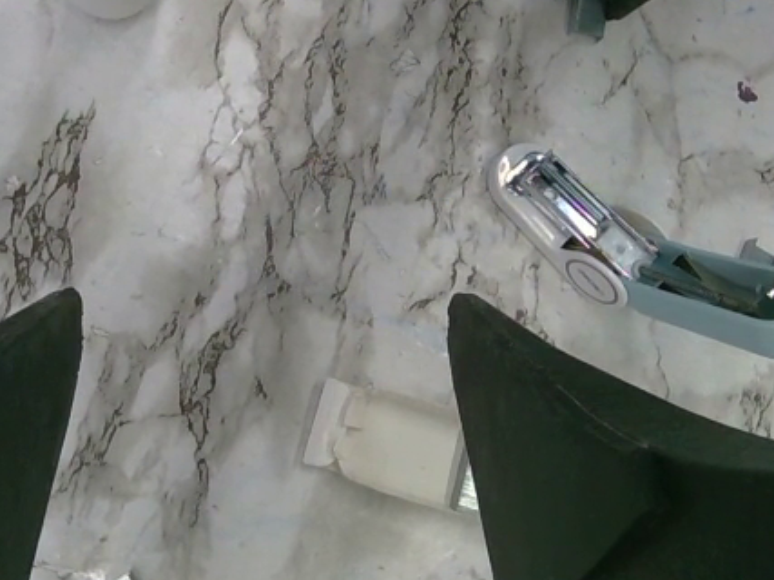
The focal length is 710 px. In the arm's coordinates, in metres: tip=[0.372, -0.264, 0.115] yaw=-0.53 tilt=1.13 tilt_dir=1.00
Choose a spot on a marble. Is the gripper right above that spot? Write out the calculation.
Marble: pixel (243, 162)
Spot straight below the gripper: (251, 348)
Offset right in the image ~ -0.003 m
Offset up in the image ~ 0.065 m
Image right, in the arm's axes = (cos(yaw), sin(yaw)) = (cos(-0.53), sin(-0.53)) = (0.863, -0.506)
Image up, in the arm's axes = (-sin(yaw), cos(yaw)) = (0.506, 0.863)
Move = offset right * image right + offset up * image up = -0.003 * (0.863, -0.506) + 0.065 * (0.506, 0.863) = (0.030, 0.058) m
Goal = tip + move = (0.372, -0.264) + (0.030, 0.058) = (0.402, -0.206) m
Distance to move = sqrt(0.030**2 + 0.058**2) = 0.065 m
Lined up (within 0.02 m)? 0.065 >= 0.02, so no
